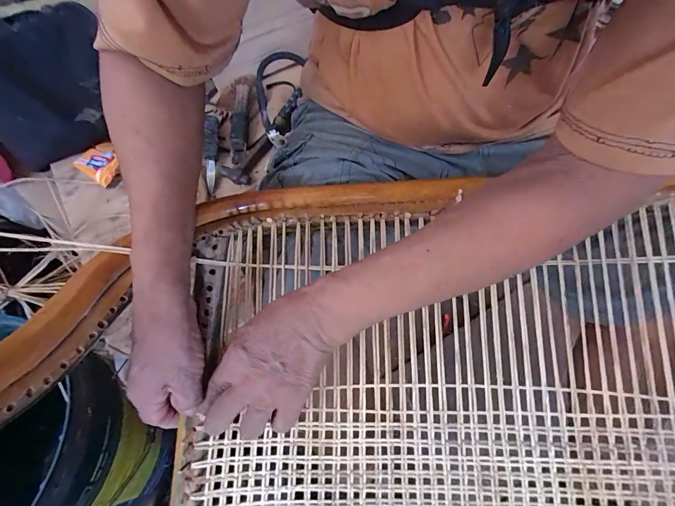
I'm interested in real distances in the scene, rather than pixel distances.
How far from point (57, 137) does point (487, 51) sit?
0.612 m

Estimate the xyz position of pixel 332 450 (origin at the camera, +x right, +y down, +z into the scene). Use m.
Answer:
(-0.005, 0.181, 0.305)

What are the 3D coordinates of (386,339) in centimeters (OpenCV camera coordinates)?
(4.8, 8.4, 32.3)

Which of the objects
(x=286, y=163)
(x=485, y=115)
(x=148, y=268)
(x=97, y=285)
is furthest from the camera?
(x=286, y=163)

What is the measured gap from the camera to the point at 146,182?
26.7 centimetres

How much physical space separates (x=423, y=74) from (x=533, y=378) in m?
0.294

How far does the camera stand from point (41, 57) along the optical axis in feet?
1.530

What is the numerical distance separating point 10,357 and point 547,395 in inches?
16.55

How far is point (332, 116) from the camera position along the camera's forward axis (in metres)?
0.399

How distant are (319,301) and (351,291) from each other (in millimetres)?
29

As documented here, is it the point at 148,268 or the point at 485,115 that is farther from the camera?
the point at 485,115

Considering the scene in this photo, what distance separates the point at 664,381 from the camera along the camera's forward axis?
0.294 meters

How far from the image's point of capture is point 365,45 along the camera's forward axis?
315 mm

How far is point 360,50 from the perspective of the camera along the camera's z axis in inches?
12.67

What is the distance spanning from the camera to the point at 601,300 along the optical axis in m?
0.313

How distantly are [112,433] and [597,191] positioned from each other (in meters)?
0.572

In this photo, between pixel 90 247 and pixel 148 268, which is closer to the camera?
pixel 148 268

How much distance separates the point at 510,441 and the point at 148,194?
1.239ft

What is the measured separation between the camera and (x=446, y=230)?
0.245m

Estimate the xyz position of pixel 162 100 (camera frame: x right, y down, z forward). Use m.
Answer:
(-0.143, -0.124, 0.271)

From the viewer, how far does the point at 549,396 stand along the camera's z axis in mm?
302

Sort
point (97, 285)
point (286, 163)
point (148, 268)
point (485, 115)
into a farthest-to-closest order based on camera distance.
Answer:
point (286, 163)
point (485, 115)
point (97, 285)
point (148, 268)

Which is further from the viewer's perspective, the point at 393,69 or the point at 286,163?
the point at 286,163
